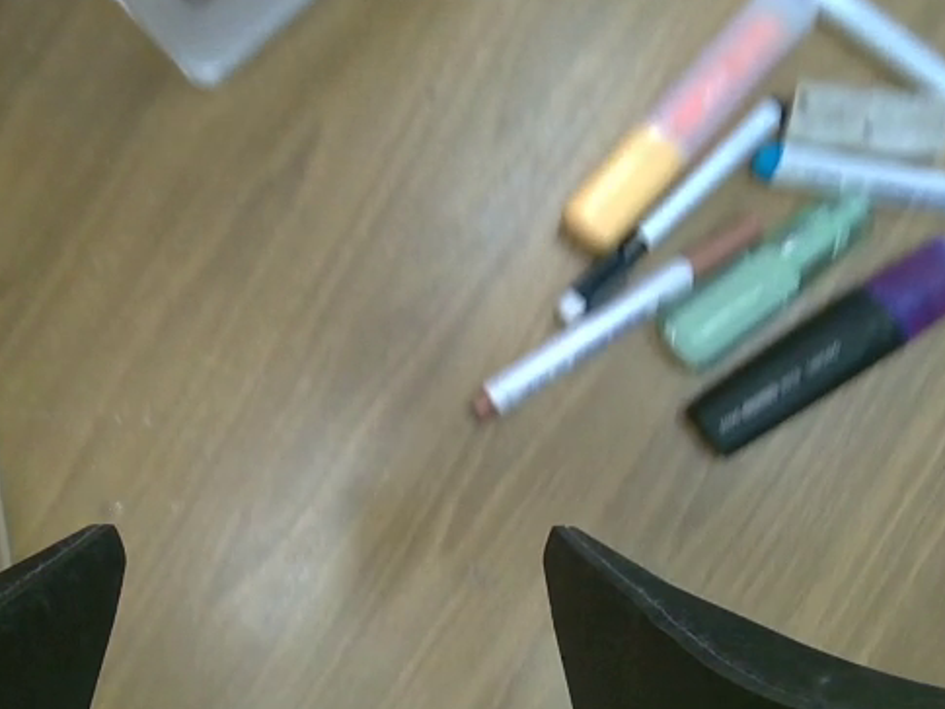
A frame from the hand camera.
In the pointing direction, the distance still to close between the jaws and the green highlighter @ x=706, y=326 is thirteen centimetres.
Seen from the wrist camera, the green highlighter @ x=706, y=326 is offset from the fingertips by thirteen centimetres right.
